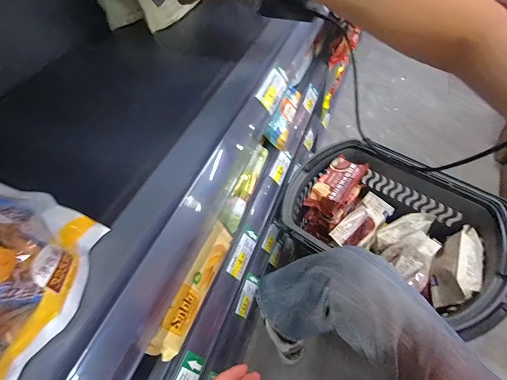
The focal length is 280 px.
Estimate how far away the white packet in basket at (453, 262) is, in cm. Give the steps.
Edges: (464, 225), (460, 304)
Actual size ≈ 17.6 cm
Size in pixels = √((464 − 460)² + (304 − 225)²) = 79 px
Depth = focal length × actual size ÷ size in pixels = 280 × 17.6 ÷ 79 = 62.4 cm
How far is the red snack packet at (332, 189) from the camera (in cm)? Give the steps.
Edges: (364, 163), (329, 217)
Actual size ≈ 16.9 cm
Size in pixels = √((364 − 329)² + (217 − 163)²) = 64 px
Depth = focal length × actual size ÷ size in pixels = 280 × 16.9 ÷ 64 = 73.9 cm
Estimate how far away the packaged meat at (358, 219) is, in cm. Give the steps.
Edges: (383, 200), (339, 246)
Actual size ≈ 17.1 cm
Size in pixels = √((383 − 339)² + (246 − 200)²) = 64 px
Depth = focal length × actual size ÷ size in pixels = 280 × 17.1 ÷ 64 = 74.8 cm
